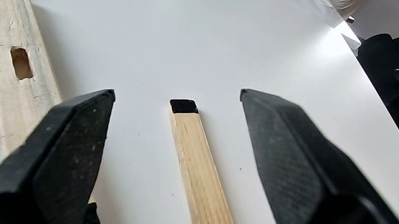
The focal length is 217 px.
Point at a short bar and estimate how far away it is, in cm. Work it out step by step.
Pixel: (201, 178)
Edges: (182, 176), (215, 168)
Apparent size = √((215 - 182)² + (176 - 168)²) = 34 px
Physical size ≈ 2.3 cm
Depth = focal length · physical size / apparent size = 217 · 2.3 / 34 = 14.7 cm
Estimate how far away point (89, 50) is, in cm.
18.7
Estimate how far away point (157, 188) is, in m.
0.133
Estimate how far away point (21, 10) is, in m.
0.166
